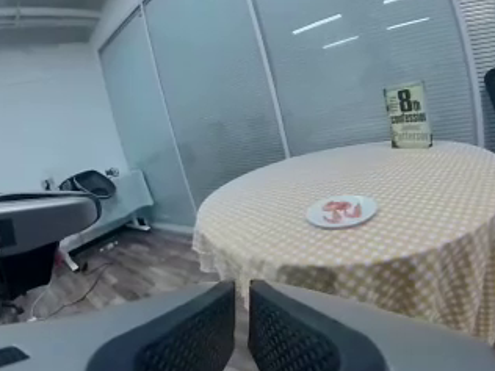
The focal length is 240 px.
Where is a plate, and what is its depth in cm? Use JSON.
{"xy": [342, 212], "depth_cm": 47.4}
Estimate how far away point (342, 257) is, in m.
0.338
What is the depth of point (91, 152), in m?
2.482
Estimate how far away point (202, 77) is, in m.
1.716
